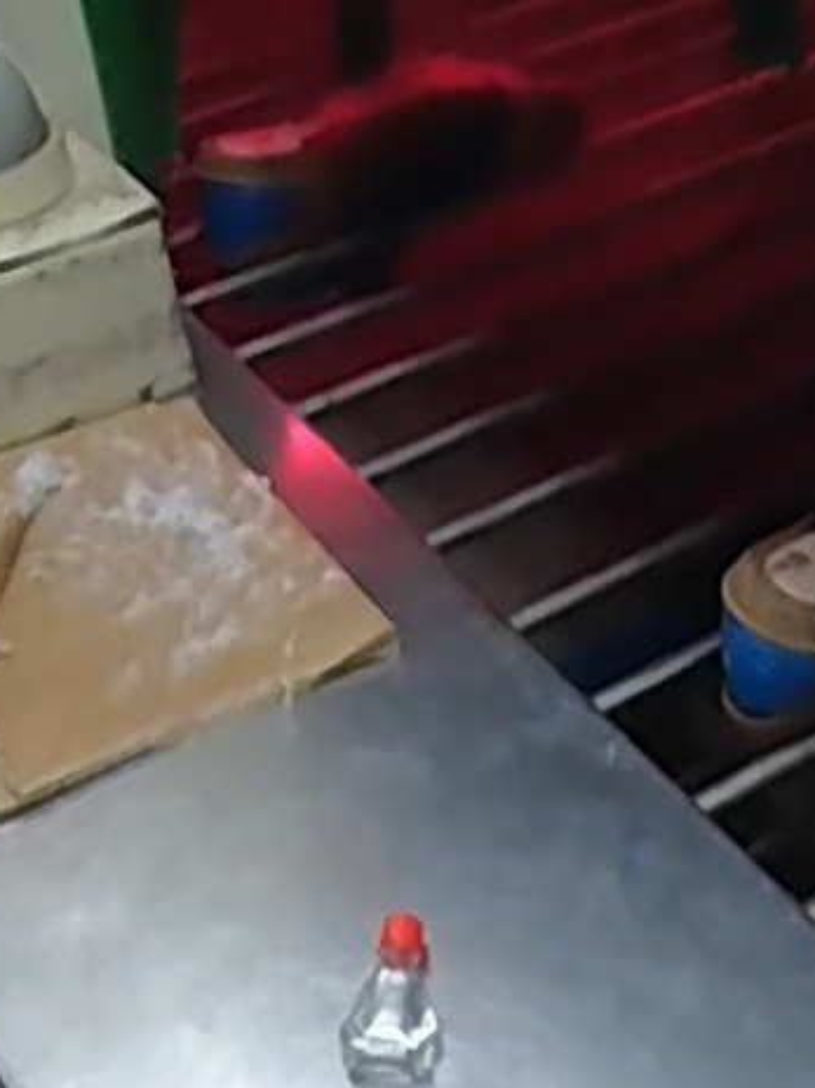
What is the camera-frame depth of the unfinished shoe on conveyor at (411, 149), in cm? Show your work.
Edge pixels: (203, 230), (571, 95)
Real size across the line of sight: about 22.1 cm
Apparent size = sqrt((571 - 203)^2 + (230 - 95)^2) = 392 px
Focal length: about 1720 px
Distance from the camera = focal length * real size / apparent size = 1720 * 22.1 / 392 = 97.0 cm
